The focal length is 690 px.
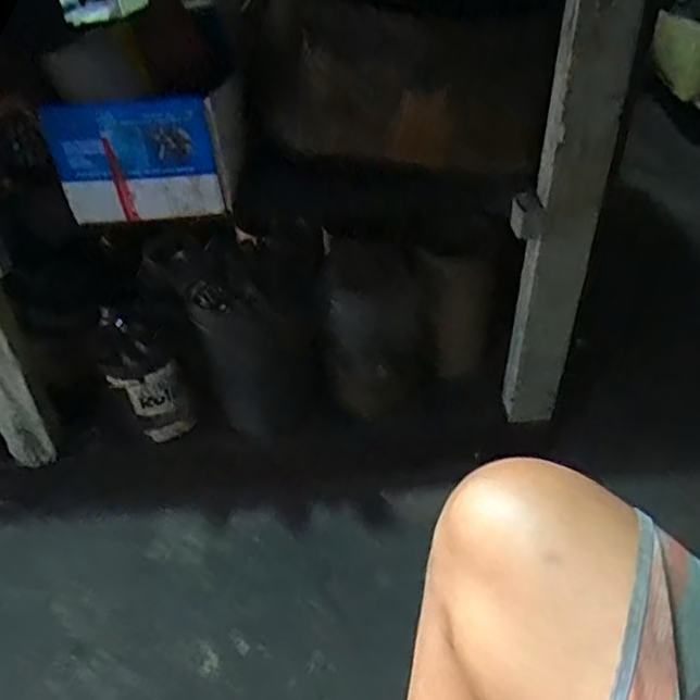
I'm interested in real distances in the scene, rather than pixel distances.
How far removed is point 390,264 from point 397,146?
202mm

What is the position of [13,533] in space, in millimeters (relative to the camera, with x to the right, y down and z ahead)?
(-500, 272, 1028)

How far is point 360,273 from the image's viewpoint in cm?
106.3

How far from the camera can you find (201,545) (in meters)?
1.01

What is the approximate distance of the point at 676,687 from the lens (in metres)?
0.36

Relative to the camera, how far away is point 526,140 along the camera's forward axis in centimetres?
79.4

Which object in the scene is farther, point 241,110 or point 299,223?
point 299,223

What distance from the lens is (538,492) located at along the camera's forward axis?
17.00 inches

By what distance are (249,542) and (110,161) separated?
1.858 feet

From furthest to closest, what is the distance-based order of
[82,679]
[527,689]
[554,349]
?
[554,349], [82,679], [527,689]

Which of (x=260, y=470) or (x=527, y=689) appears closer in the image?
(x=527, y=689)

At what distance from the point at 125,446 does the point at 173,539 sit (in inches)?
6.07

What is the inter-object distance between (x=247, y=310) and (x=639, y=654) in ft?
2.19

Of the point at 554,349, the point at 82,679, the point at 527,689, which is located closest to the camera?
the point at 527,689

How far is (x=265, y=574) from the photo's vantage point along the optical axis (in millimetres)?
981

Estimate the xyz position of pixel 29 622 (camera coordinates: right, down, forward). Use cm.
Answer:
(-42.6, 36.2, 92.0)

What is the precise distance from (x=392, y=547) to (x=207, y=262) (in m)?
0.48

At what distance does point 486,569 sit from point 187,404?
0.67 metres

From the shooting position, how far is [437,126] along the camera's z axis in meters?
0.82

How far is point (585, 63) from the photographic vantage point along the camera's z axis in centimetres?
67.3

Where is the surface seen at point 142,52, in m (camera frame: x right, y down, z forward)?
(-0.238, -0.341, 0.794)

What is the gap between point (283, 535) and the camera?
3.354ft

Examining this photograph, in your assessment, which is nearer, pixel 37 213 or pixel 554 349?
pixel 37 213
